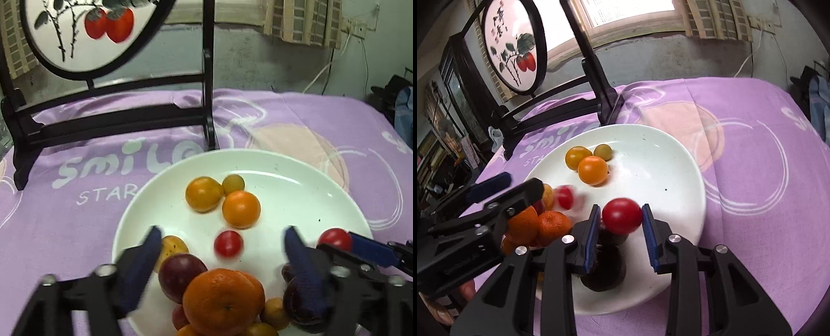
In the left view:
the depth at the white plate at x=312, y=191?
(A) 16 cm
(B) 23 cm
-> B
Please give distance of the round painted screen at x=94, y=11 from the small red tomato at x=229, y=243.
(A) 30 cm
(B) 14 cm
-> A
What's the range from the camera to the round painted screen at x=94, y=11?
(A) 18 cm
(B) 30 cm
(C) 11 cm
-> A
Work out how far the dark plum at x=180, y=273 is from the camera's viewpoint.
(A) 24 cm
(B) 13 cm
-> B
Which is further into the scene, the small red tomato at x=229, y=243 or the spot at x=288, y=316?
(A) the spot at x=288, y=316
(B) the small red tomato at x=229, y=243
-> B
